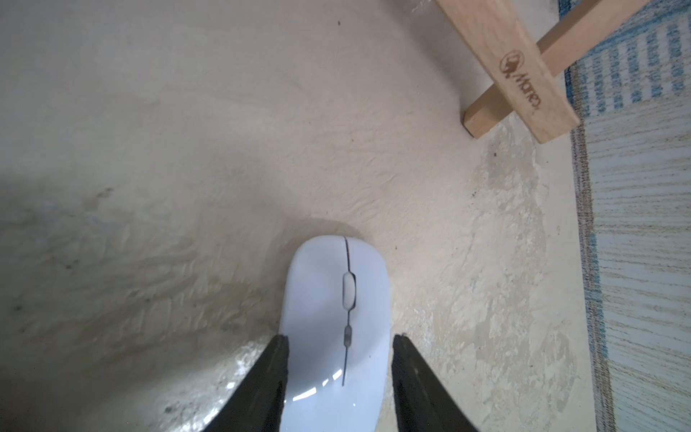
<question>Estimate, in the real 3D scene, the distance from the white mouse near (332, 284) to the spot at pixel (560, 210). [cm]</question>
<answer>27.2</answer>
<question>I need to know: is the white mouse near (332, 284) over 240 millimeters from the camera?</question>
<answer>no</answer>
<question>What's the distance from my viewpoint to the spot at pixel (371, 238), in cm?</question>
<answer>14.8</answer>
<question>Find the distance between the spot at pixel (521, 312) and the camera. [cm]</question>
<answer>21.8</answer>
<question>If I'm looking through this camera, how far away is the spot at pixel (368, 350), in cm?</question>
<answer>11.6</answer>
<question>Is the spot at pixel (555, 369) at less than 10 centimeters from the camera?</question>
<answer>no</answer>
